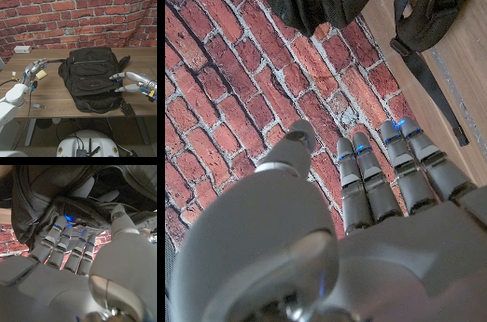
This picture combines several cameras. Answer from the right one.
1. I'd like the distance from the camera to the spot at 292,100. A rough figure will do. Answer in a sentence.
Looking through the camera, the spot at 292,100 is about 64 centimeters away.
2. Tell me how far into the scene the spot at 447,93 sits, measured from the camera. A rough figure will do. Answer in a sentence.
The camera's distance to the spot at 447,93 comes out to 33 centimeters.
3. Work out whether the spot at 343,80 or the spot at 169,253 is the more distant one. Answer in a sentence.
Seen from the camera, of the spot at 343,80 and the spot at 169,253 the further one is the spot at 169,253.
